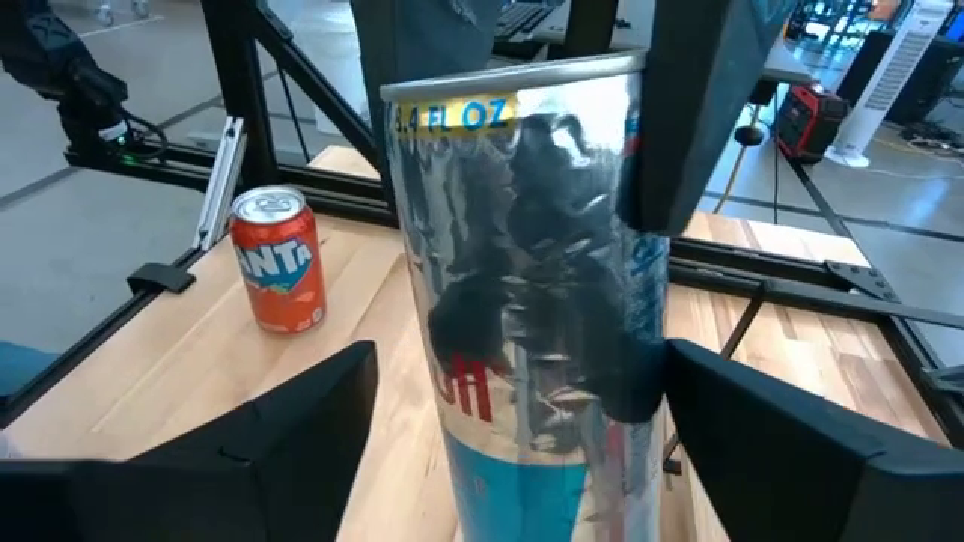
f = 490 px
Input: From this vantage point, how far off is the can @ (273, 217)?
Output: ~0.376 m
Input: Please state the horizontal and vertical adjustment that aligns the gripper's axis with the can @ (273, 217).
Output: Left 0.171 m, down 0.036 m
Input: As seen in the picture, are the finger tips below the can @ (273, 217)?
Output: Yes
